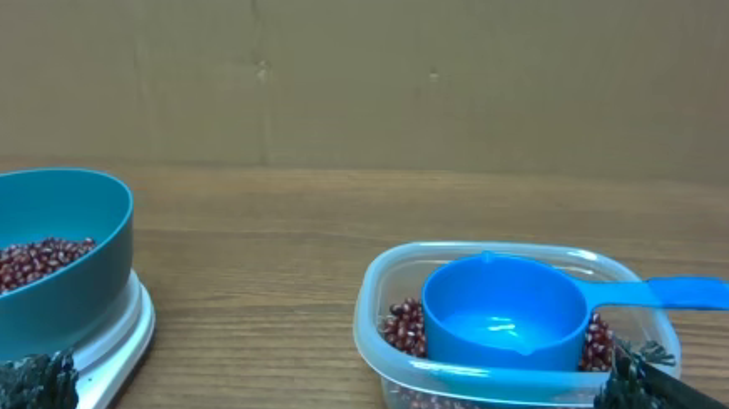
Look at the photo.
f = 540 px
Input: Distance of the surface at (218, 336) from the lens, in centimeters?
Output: 38.0 cm
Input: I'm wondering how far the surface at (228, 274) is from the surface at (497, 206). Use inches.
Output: 10.8 in
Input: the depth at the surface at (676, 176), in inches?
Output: 24.0 in
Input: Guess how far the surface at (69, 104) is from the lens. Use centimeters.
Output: 64.5 cm
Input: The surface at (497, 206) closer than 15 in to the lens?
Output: no
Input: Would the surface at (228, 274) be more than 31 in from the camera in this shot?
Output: no
